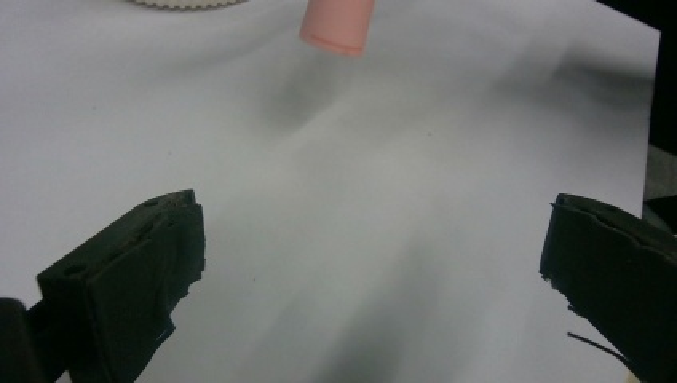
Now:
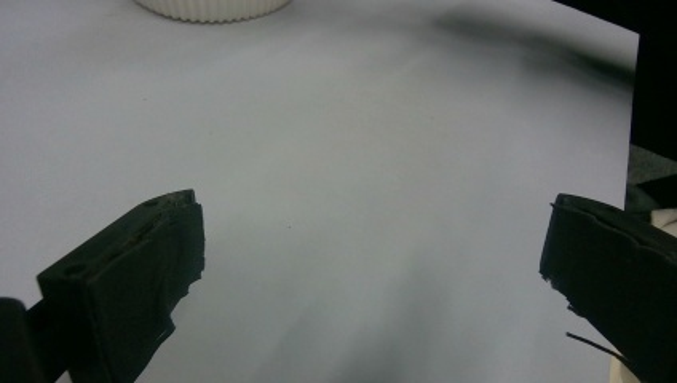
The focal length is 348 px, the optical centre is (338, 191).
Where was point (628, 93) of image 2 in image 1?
[646, 105]
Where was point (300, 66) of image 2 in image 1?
[282, 66]
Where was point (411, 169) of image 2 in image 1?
[400, 201]
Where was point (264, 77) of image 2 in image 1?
[238, 80]
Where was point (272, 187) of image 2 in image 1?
[236, 225]
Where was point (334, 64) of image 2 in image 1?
[321, 65]
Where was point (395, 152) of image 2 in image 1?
[383, 178]
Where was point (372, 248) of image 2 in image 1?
[349, 305]
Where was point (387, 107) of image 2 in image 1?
[378, 121]
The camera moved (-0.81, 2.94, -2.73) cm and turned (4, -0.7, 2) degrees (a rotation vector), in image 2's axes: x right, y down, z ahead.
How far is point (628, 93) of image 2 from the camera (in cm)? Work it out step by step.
In image 1: (646, 105)
Lens distortion: small
Without the rotation = (646, 105) rotated by (-4, 0.7, -2) degrees = (646, 119)
Parallax in y = 119 - 93 = 26 px
Pixels from centre = 119 - 191 = -72 px
Depth = (focal length * move down - pixels from centre * move ahead) / parallax = (348 * 2.94 - (-72) * (-2.73)) / 26 = (1023.12 - 196.56) / 26 = 826.56 / 26 = 31.8 cm
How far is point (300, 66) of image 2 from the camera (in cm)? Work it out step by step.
In image 1: (282, 66)
Lens distortion: small
Without the rotation = (282, 66) rotated by (-4, 0.7, -2) degrees = (284, 95)
Parallax in y = 95 - 66 = 29 px
Pixels from centre = 95 - 191 = -96 px
Depth = (focal length * move down - pixels from centre * move ahead) / parallax = (348 * 2.94 - (-96) * (-2.73)) / 29 = (1023.12 - 262.08) / 29 = 761.04 / 29 = 26.2 cm
